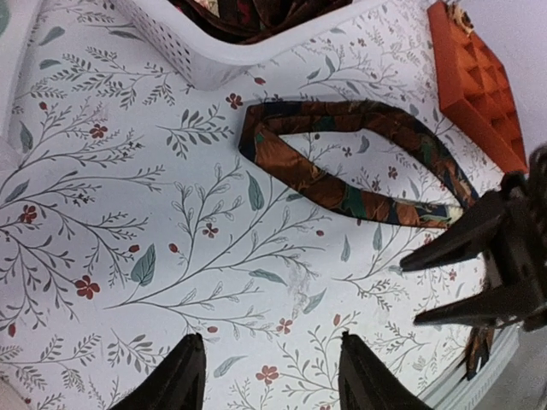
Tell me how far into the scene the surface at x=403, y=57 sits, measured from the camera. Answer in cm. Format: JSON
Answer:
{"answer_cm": 40}
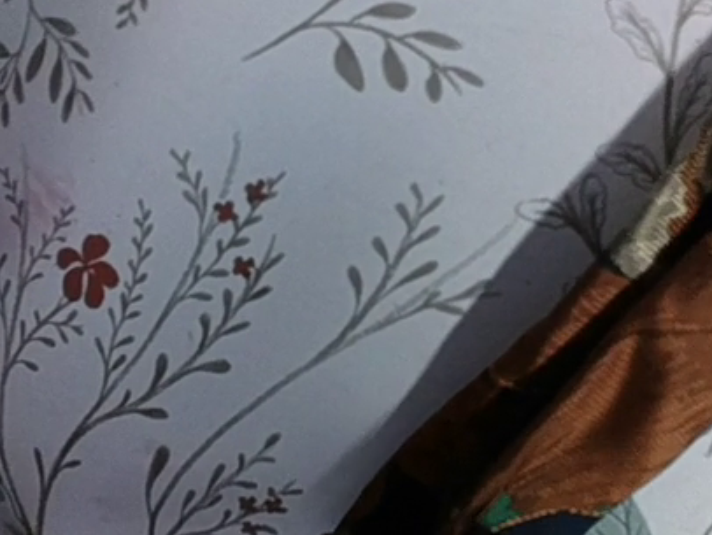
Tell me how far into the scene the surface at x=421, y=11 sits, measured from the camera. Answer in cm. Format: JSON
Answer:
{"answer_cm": 9}
